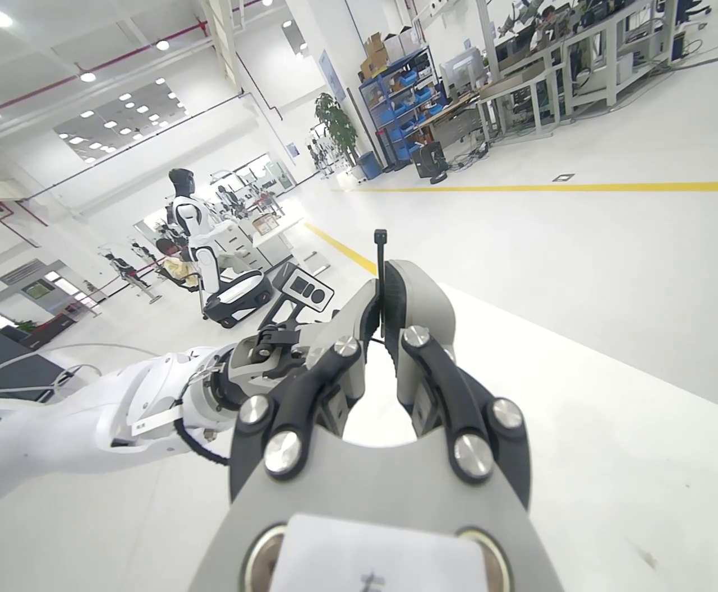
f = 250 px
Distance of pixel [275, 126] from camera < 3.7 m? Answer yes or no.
No
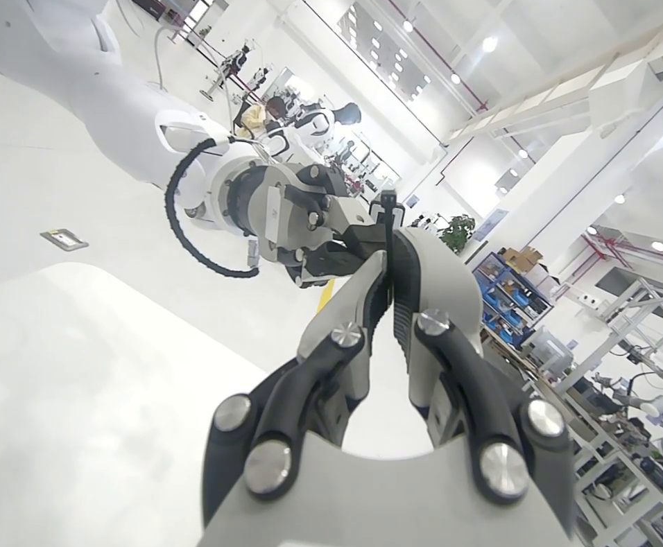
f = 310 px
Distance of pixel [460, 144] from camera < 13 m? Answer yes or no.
Yes
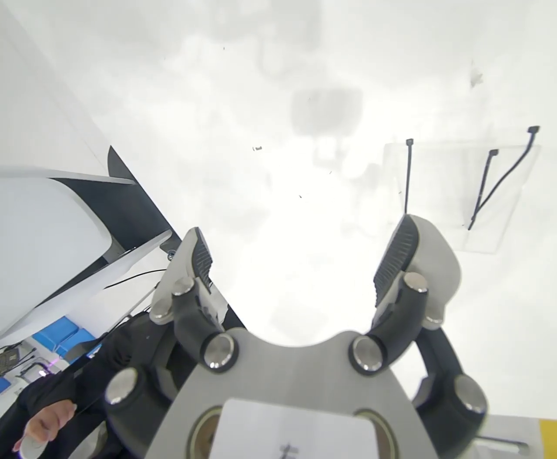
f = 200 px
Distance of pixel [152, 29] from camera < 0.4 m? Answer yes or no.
Yes
